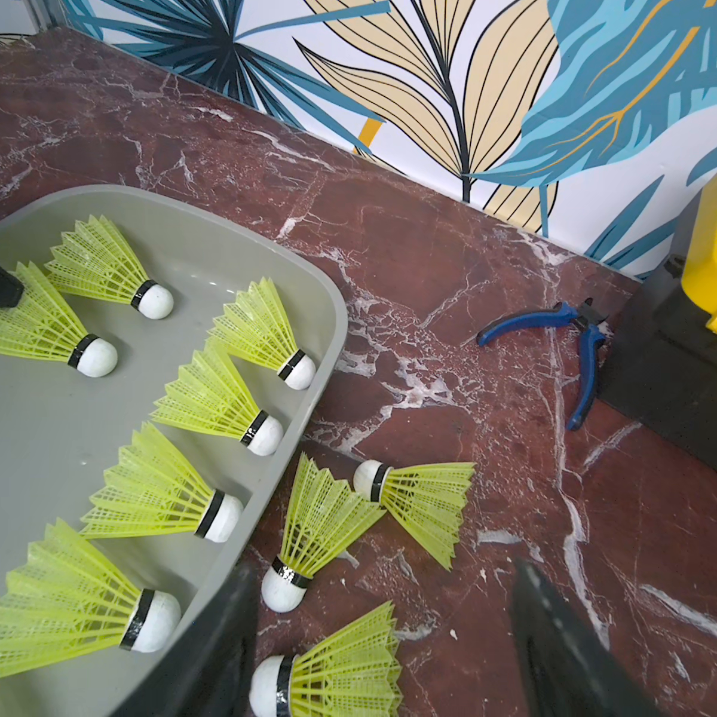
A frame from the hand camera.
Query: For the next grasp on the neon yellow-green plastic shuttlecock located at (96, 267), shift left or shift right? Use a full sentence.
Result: In this image, the neon yellow-green plastic shuttlecock located at (96, 267) sits on the gripper's left.
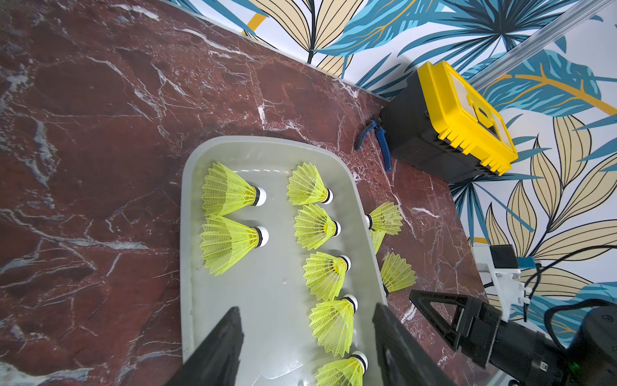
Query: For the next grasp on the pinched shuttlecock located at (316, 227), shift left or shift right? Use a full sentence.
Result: In this image, the pinched shuttlecock located at (316, 227) sits on the gripper's right.
